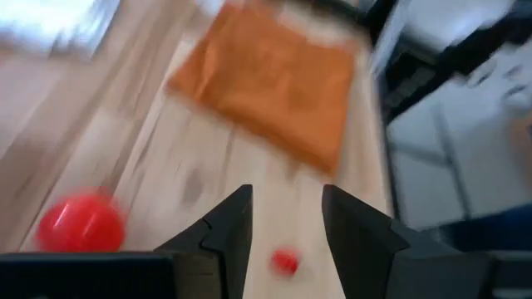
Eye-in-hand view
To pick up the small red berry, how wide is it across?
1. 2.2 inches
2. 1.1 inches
2
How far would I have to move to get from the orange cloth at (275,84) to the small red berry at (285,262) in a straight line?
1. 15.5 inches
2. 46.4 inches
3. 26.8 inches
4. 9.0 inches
4
